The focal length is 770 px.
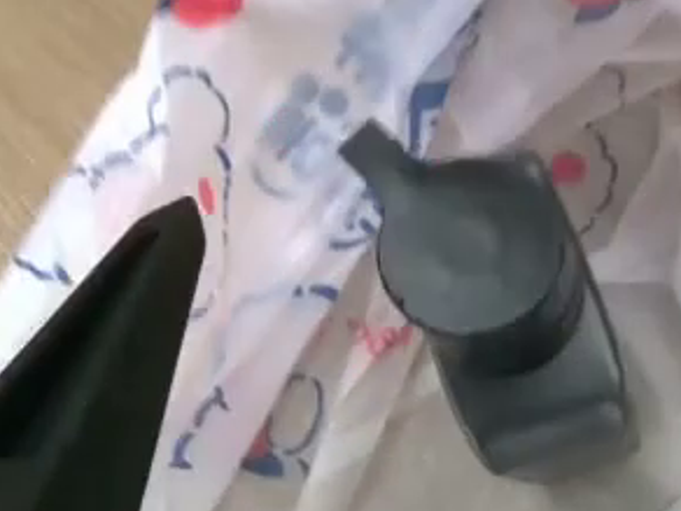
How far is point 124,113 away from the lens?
0.664 ft

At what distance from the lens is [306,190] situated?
232 millimetres

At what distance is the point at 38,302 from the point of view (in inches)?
7.41

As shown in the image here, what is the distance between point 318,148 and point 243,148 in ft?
0.07

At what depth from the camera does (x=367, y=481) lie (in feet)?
0.78

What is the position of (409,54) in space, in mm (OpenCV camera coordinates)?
(20, -57, 218)

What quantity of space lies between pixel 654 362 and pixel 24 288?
0.16m

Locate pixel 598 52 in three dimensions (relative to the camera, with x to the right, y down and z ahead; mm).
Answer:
(74, -58, 211)

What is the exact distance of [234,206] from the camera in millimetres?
221

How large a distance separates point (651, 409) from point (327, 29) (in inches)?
5.48

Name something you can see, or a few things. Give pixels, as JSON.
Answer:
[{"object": "bottle", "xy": [490, 337]}]

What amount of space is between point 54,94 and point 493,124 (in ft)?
0.66

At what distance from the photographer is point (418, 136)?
232 mm

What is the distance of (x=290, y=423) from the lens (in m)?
0.24

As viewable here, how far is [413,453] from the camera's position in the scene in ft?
0.77
